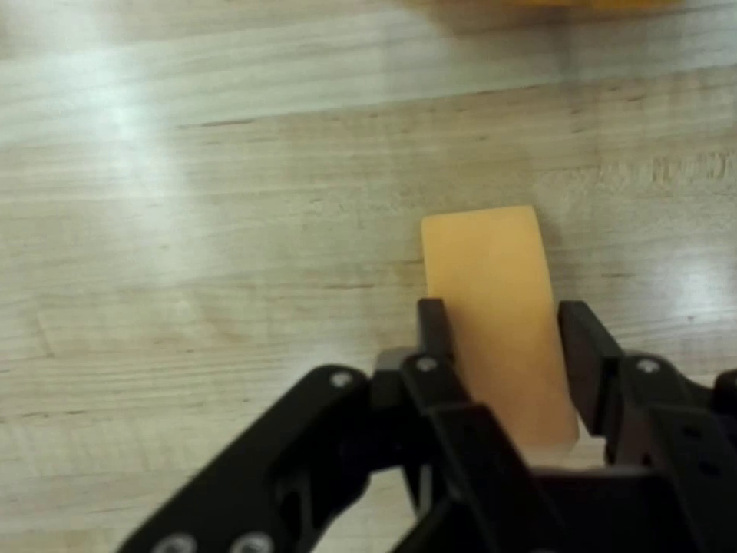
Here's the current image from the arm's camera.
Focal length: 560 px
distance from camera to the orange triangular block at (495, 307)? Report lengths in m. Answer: 0.166 meters.
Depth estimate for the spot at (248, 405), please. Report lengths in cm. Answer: 22.6 centimeters.
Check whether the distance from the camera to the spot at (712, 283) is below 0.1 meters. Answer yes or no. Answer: No.
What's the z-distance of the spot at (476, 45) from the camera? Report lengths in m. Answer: 0.176 meters.
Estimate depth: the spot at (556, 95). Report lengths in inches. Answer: 7.0 inches.
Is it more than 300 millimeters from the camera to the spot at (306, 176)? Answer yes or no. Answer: No.
